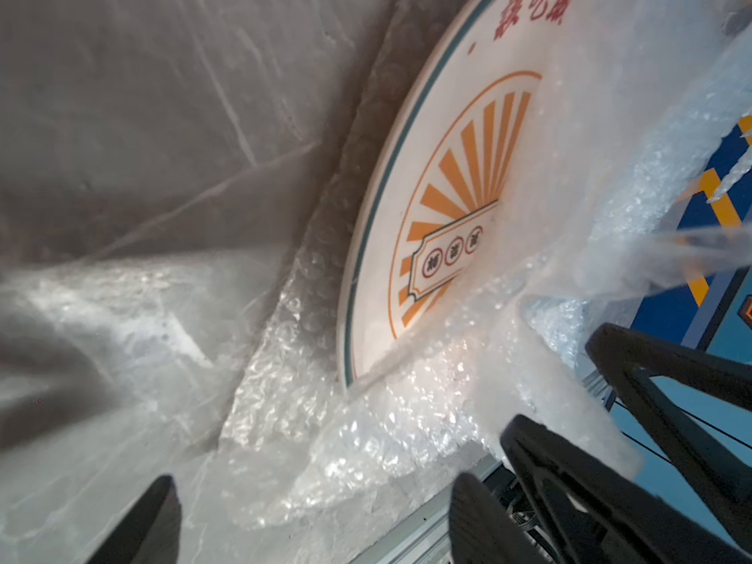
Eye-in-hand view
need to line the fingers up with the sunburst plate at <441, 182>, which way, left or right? right
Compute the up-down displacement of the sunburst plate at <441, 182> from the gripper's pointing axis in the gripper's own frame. 3.8 cm up
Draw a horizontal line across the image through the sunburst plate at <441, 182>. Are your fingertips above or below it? below
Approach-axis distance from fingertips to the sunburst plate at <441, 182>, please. 7.9 cm
